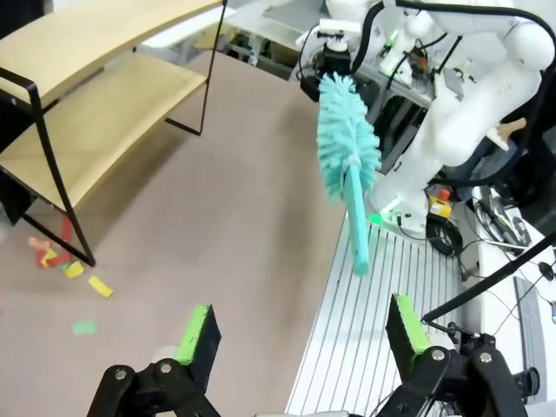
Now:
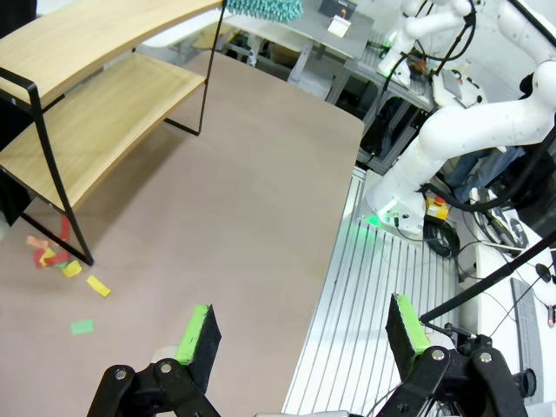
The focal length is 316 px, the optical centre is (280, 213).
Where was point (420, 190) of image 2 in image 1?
[422, 189]
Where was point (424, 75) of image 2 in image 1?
[426, 73]
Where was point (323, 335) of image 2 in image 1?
[326, 336]
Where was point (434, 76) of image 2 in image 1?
[436, 75]
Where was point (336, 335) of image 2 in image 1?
[339, 336]
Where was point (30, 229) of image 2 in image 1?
[32, 230]
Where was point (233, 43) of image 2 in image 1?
[234, 43]
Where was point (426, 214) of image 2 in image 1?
[429, 212]
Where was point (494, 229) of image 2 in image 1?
[497, 228]
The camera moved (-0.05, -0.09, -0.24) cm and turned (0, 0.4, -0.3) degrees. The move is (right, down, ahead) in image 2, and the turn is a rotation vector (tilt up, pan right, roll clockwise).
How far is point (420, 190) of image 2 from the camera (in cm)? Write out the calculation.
Same point in image 1: (422, 189)
Lens distortion: too large to triangulate
Estimated depth ≈ 89.0 cm
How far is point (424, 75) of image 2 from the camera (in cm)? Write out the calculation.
Same point in image 1: (426, 73)
Lens distortion: too large to triangulate
Estimated depth ≈ 203.5 cm
